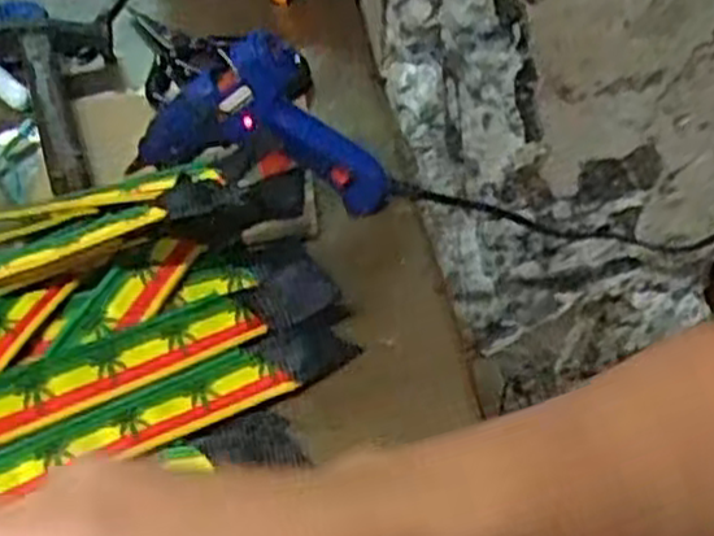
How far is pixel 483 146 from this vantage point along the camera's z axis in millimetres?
580

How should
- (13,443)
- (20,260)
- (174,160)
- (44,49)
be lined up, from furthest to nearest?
(44,49) > (174,160) > (20,260) > (13,443)

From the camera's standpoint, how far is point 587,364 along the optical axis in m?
0.68

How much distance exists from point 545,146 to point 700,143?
0.09m

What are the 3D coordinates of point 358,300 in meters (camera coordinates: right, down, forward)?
(0.001, 0.015, 0.448)

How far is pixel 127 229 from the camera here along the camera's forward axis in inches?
15.64

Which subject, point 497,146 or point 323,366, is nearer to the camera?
point 323,366

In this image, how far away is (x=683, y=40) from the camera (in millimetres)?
518

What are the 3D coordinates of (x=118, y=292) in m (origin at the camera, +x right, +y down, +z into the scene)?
(-0.103, 0.011, 0.413)

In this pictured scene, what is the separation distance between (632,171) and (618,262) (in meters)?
0.07

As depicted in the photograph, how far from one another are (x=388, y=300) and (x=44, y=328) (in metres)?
0.15

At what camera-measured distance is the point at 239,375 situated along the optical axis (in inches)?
16.14

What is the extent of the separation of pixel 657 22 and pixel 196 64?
0.29 meters

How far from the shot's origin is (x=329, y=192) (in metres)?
0.50

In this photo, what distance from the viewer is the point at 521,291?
0.63 metres

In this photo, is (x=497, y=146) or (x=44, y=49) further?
(x=44, y=49)

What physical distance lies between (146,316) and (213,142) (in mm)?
125

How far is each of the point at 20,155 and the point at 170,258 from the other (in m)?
0.22

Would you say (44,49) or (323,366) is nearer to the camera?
(323,366)

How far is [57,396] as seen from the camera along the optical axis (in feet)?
1.25

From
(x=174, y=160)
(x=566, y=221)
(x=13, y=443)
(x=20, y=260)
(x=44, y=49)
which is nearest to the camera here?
(x=13, y=443)

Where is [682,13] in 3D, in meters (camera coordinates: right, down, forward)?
(0.166, -0.130, 0.507)

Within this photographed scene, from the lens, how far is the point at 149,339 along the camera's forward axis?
0.41 m
